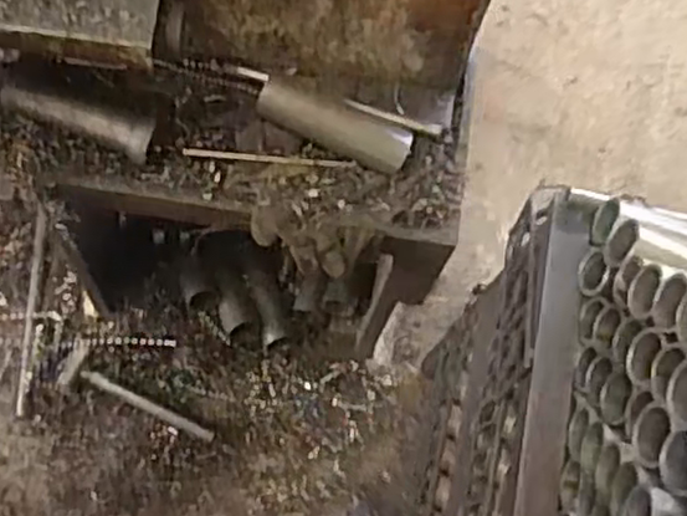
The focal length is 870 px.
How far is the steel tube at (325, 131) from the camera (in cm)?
95.1
